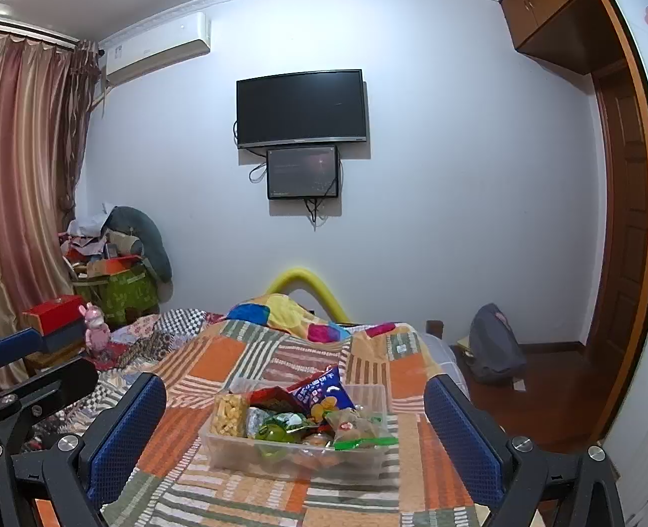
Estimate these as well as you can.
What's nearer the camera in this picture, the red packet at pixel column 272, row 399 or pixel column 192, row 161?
The red packet at pixel column 272, row 399.
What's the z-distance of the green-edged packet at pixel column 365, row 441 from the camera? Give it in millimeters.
Around 314 millimeters.
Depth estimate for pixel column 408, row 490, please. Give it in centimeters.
Around 32 centimeters.
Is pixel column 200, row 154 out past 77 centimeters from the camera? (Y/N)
Y.
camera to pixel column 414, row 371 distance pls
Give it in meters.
Around 0.75 meters.
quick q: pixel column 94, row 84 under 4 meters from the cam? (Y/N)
Y.
